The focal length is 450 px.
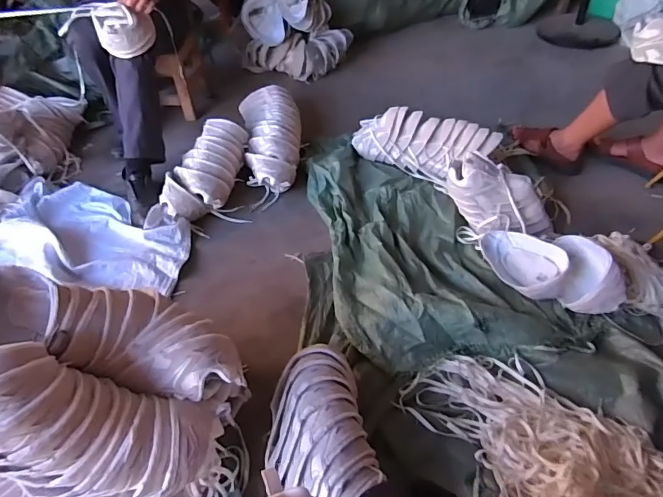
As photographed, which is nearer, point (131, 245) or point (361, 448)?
point (361, 448)

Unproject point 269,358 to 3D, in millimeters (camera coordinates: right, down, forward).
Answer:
(-148, 262, 1067)

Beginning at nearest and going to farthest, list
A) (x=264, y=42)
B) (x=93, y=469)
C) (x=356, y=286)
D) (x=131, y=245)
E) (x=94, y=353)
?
(x=93, y=469)
(x=94, y=353)
(x=356, y=286)
(x=131, y=245)
(x=264, y=42)

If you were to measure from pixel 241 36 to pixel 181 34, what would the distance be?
2.008 feet

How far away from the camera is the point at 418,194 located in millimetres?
1425

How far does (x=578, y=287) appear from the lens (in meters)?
1.15

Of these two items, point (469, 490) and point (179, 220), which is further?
point (179, 220)

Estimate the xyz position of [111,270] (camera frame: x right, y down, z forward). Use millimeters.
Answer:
(-623, 61, 1267)

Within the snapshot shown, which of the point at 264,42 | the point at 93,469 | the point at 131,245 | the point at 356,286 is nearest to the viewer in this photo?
the point at 93,469

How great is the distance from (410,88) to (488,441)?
181.1cm

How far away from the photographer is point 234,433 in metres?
0.89

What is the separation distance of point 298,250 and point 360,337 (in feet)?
1.14

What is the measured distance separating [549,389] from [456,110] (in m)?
1.50

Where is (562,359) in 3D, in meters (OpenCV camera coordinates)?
(0.516, 0.248, 1.000)

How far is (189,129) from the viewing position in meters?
1.90

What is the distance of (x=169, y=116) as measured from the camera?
1.85 meters

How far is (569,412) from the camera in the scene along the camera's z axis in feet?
2.98

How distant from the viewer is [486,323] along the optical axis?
1.01 m

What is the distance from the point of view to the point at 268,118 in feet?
5.16

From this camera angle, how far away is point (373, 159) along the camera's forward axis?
5.175ft

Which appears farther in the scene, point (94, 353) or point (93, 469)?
point (94, 353)

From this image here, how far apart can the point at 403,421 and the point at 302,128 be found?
119.1cm

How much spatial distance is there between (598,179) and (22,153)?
6.667 feet
